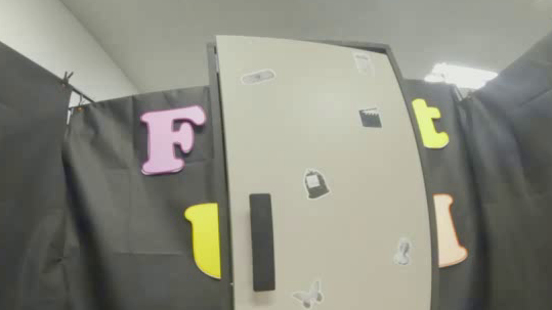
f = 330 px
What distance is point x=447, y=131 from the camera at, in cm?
143.3 centimeters or so.
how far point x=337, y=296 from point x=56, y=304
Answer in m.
Around 1.048 meters, point to point.
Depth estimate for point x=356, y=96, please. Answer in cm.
Depth: 59.4 centimeters.
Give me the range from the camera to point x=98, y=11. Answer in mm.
2337 millimeters or so.
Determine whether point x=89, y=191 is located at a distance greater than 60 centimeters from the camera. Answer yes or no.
yes
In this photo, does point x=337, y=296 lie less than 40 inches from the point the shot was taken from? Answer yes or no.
yes
